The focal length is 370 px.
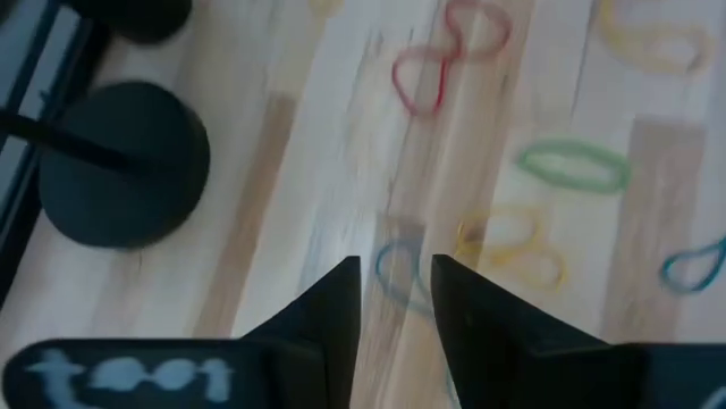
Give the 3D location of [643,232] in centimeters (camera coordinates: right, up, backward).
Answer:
(19.6, -1.7, -25.6)

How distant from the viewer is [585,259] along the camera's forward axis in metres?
0.26

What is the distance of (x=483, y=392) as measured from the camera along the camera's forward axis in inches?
2.85

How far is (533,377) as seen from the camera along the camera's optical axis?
0.06 metres

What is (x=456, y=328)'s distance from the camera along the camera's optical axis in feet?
0.28

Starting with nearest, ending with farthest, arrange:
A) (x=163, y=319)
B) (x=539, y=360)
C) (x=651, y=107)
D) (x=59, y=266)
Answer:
(x=539, y=360), (x=651, y=107), (x=163, y=319), (x=59, y=266)

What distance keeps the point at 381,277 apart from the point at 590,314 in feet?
0.48

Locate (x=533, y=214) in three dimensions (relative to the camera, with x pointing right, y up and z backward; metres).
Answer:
(0.125, -0.005, -0.271)

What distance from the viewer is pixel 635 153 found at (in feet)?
0.88

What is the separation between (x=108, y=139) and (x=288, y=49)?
0.578 feet

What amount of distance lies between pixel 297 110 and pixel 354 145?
0.203ft

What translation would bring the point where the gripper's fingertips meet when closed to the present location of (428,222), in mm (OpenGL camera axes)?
(38, 8, -174)

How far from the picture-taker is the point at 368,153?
302 mm

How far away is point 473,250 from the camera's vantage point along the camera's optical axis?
0.897 feet

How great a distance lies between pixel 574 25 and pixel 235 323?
1.191 feet

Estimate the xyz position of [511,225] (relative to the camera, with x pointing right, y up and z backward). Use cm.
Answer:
(10.8, -1.3, -27.2)

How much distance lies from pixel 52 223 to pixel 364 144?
27.3cm

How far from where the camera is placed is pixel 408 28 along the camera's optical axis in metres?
0.32

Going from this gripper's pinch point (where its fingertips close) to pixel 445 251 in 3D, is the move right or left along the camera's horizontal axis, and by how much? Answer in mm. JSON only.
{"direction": "right", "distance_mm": 50}

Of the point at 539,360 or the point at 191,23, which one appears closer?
the point at 539,360

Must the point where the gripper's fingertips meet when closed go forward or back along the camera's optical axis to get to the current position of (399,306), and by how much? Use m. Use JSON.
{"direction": "forward", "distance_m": 0.166}

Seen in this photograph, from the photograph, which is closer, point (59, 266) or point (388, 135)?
point (388, 135)

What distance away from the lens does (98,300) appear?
1.047 feet

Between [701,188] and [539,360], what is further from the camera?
[701,188]

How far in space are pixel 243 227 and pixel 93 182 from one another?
0.14m

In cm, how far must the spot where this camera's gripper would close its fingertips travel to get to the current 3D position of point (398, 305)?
17.5

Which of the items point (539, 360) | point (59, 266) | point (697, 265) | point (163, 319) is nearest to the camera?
point (539, 360)
